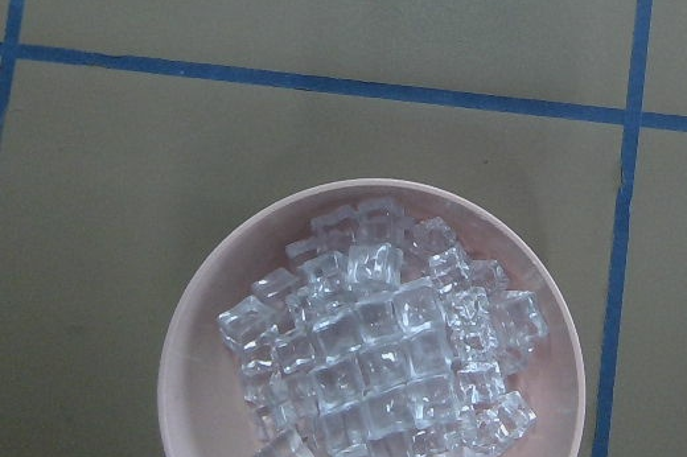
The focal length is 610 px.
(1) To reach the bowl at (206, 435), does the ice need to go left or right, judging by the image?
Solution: left
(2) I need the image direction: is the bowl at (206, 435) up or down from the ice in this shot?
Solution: down
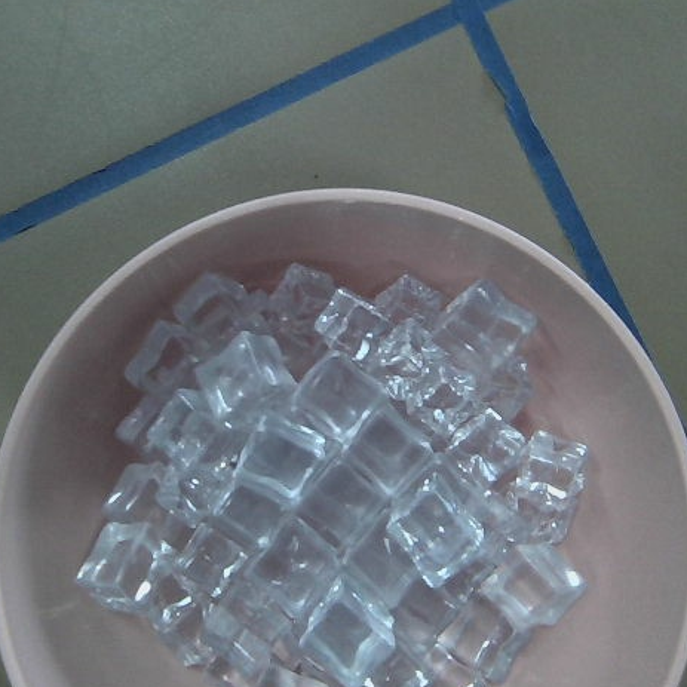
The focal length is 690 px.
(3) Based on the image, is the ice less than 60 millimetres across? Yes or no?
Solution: yes
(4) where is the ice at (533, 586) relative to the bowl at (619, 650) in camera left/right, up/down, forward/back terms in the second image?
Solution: 19 millimetres to the left, 12 millimetres up, 24 millimetres forward
